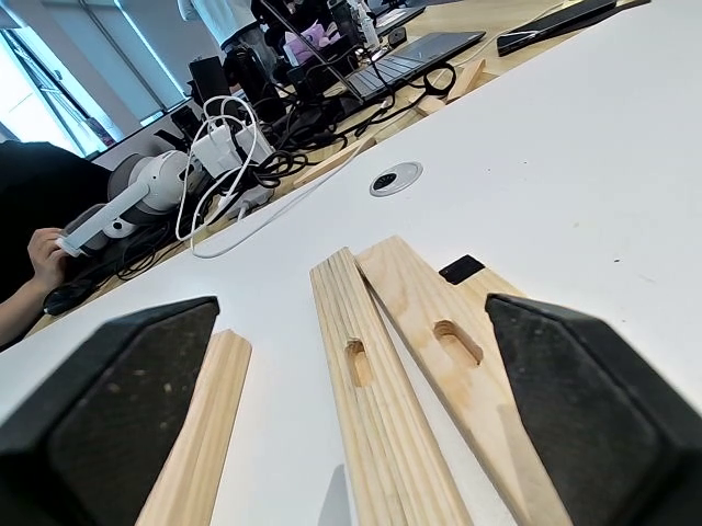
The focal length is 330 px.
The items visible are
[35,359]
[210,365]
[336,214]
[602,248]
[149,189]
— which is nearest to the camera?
[602,248]

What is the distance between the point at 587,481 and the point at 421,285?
5.23 inches

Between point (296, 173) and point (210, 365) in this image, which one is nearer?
point (210, 365)

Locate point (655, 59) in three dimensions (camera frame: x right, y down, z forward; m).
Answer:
(0.260, -0.190, 0.277)

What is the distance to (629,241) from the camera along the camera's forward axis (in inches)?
6.71

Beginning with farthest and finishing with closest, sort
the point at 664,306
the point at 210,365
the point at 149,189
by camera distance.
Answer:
1. the point at 149,189
2. the point at 210,365
3. the point at 664,306

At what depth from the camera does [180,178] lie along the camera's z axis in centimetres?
62.0

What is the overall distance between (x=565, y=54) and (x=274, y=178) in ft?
1.252

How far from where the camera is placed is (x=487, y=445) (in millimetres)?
118

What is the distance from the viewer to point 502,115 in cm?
32.9

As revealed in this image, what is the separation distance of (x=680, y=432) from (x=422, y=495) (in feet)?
0.292

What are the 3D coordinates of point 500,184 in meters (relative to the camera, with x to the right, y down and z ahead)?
(0.114, -0.074, 0.253)

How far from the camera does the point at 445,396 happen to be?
0.137m

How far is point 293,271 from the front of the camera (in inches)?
12.05

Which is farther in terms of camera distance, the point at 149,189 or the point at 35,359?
the point at 149,189

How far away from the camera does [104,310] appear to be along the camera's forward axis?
1.526 ft

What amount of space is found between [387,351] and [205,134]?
607 mm

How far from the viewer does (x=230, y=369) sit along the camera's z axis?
22.3 centimetres

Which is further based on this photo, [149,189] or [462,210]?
[149,189]

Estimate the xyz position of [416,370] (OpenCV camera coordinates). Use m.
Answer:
(0.034, 0.045, 0.170)

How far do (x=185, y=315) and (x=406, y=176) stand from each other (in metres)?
0.293

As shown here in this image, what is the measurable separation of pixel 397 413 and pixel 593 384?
9.2 centimetres

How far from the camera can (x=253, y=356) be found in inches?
9.69
